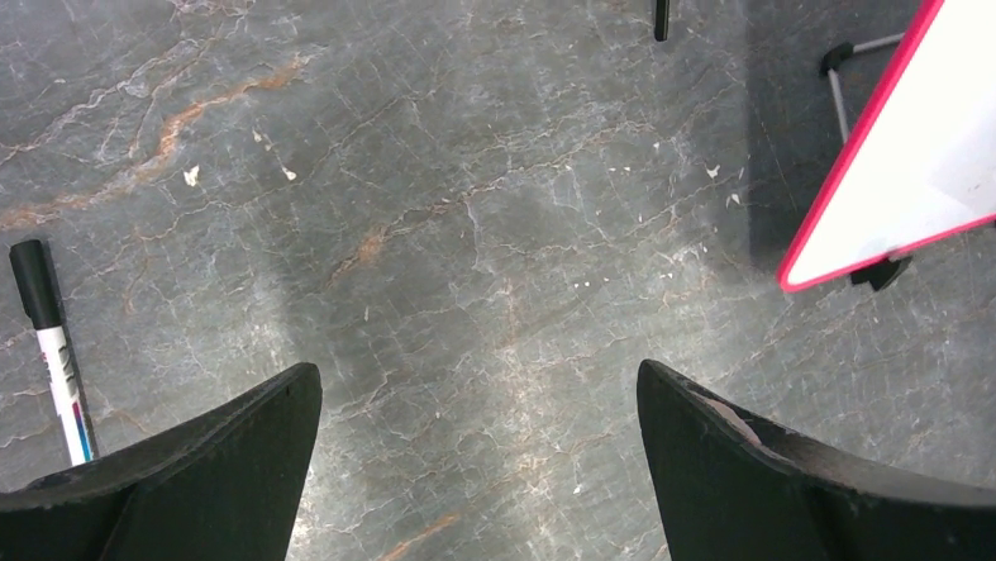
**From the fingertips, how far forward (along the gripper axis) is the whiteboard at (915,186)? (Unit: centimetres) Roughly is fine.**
Approximately 18cm

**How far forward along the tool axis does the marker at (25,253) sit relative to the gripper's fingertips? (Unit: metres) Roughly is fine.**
Approximately 0.10m

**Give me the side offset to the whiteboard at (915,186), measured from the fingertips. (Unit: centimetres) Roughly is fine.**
Right: 26cm

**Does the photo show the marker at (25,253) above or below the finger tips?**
Above

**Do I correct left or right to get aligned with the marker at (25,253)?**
Left

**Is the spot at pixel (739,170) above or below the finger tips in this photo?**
Above

